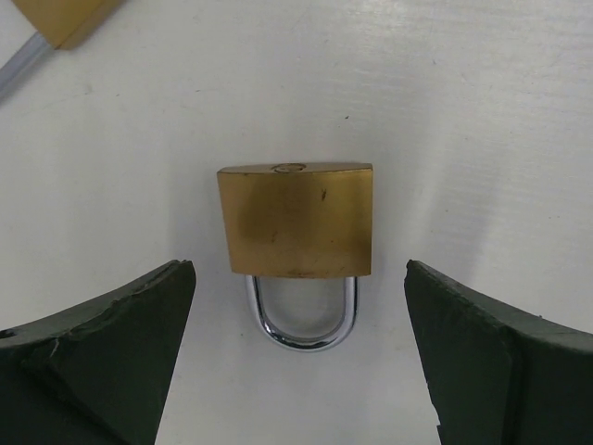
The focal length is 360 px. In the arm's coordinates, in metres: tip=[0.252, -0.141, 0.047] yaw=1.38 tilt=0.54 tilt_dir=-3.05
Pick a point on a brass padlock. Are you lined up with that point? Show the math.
Brass padlock: pixel (299, 218)
Where the gripper would land: (303, 255)
Error right in the image ≈ -0.001 m
Error up in the image ≈ 0.017 m
Image right, in the arm's axes = (cos(yaw), sin(yaw)) = (cos(1.38), sin(1.38)) = (0.190, 0.982)
Image up, in the arm's axes = (-sin(yaw), cos(yaw)) = (-0.982, 0.190)
Move = error right · image right + error up · image up = -0.001 · (0.190, 0.982) + 0.017 · (-0.982, 0.190) = (-0.017, 0.002) m
Target = tip + move = (0.252, -0.141) + (-0.017, 0.002) = (0.235, -0.139) m
Length of the move = √((-0.017)² + 0.002²) = 0.017 m
Lined up (within 0.02 m)? 0.017 < 0.02, so yes
